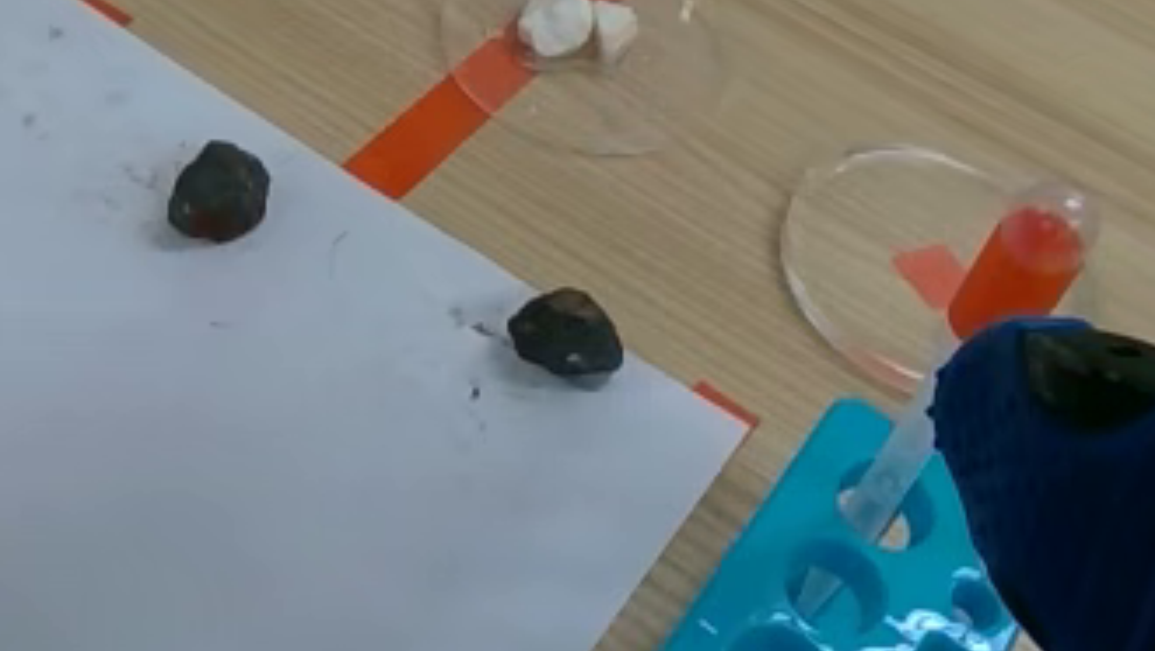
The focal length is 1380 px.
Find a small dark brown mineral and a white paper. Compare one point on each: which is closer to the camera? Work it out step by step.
Small dark brown mineral: pixel (222, 194), depth ≈ 35.3 cm
White paper: pixel (222, 561), depth ≈ 30.8 cm
Comparison: 30.8 < 35.3
Closer to the camera: white paper
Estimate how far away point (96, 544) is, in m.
0.30
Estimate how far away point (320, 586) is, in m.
0.31
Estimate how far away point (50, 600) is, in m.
0.30
